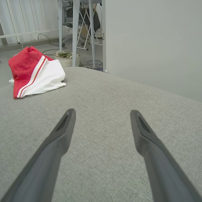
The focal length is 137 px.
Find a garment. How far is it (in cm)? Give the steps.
Pixel: (33, 73)
Opposite edges: (12, 75), (60, 63)
Span in the image = sqrt((60 - 12)^2 + (75 - 63)^2) = 49 px
True span ≈ 14.4 cm
Distance from the camera = focal length * true span / span in the image = 137 * 14.4 / 49 = 40.3 cm
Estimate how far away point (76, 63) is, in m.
1.401
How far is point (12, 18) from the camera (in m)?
2.372
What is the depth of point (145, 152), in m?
0.077
